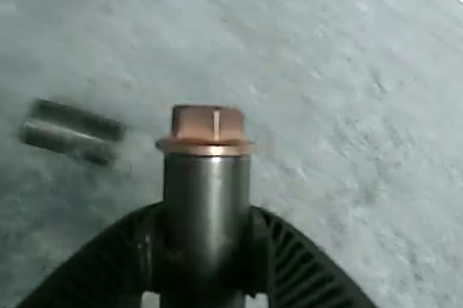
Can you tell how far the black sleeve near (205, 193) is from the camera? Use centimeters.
11 centimeters
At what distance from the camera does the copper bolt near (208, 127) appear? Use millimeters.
118 millimeters
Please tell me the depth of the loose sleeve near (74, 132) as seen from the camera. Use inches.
8 inches
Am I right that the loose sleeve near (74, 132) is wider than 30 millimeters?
no
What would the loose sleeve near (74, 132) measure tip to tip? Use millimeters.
33 millimeters
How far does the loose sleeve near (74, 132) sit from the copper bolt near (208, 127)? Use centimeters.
10 centimeters
